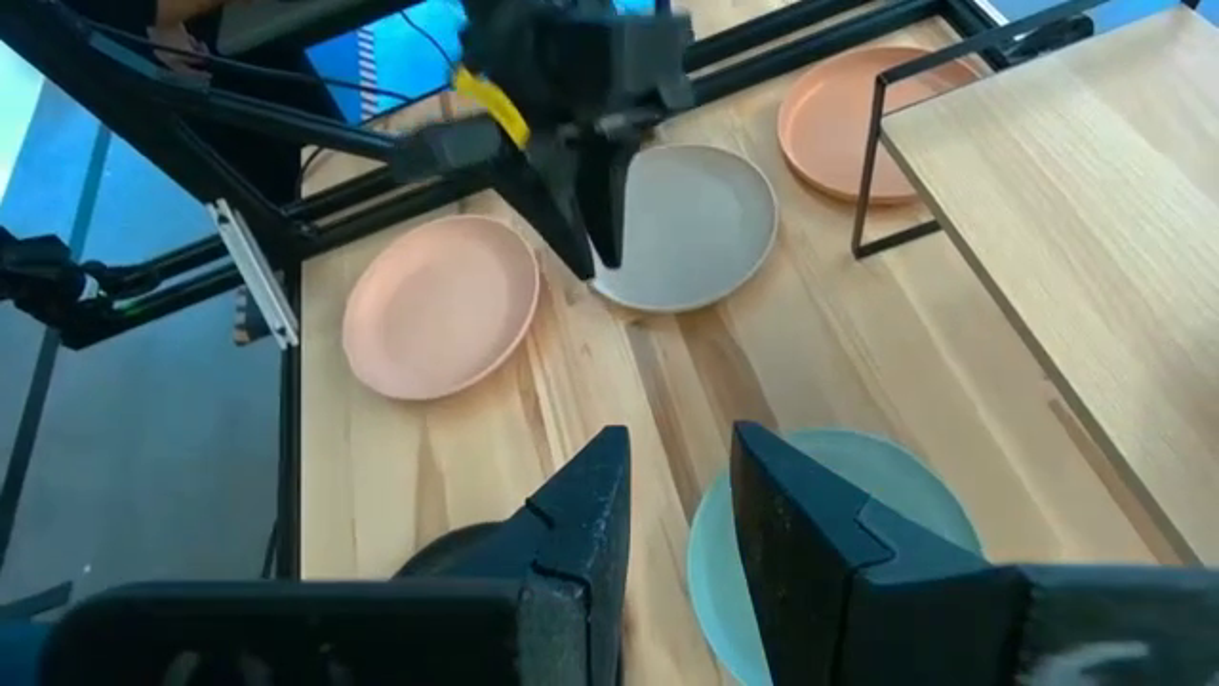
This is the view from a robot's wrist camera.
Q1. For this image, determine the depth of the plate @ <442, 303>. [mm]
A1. 600 mm or so.

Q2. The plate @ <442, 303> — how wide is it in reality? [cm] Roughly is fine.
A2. Approximately 20 cm.

